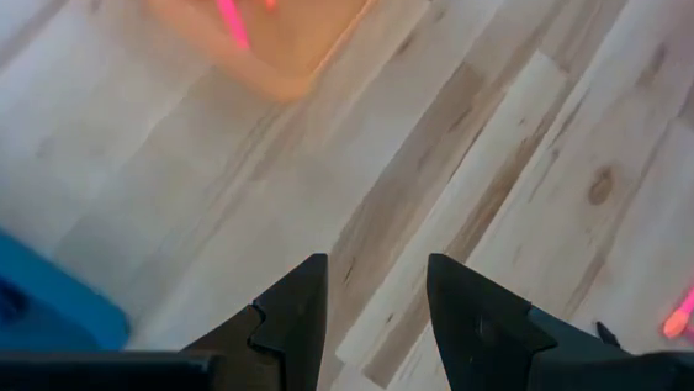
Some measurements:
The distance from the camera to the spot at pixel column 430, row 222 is 0.29 m.
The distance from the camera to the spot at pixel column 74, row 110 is 0.25 m.
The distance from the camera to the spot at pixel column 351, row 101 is 0.29 m.
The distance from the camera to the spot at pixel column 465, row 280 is 0.09 m.
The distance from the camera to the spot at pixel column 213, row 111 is 0.26 m.
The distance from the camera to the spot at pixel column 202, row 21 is 0.27 m.
